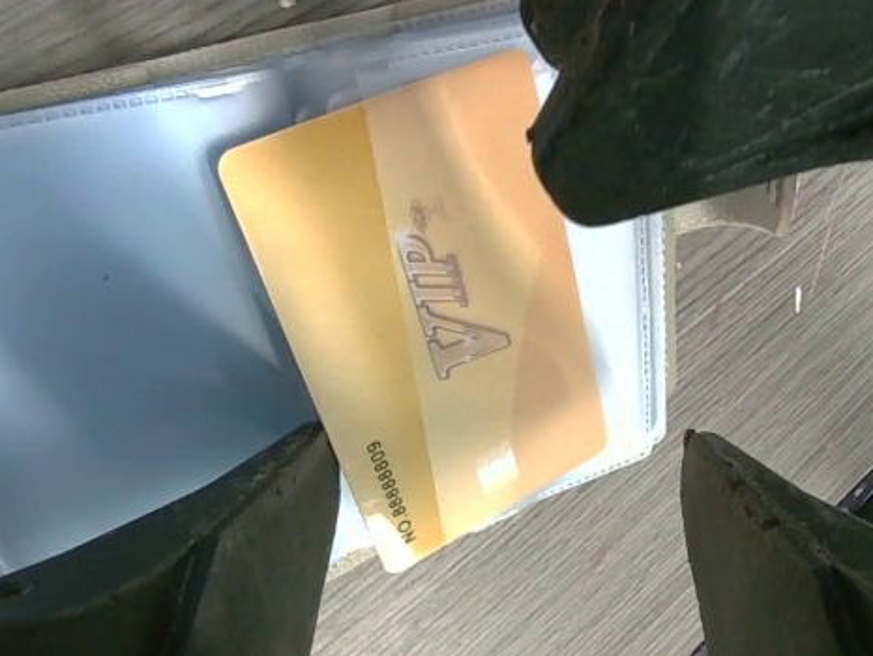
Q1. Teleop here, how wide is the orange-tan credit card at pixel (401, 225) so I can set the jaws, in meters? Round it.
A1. Roughly 0.05 m.

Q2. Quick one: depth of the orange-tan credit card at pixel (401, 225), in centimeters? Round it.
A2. Roughly 13 cm.

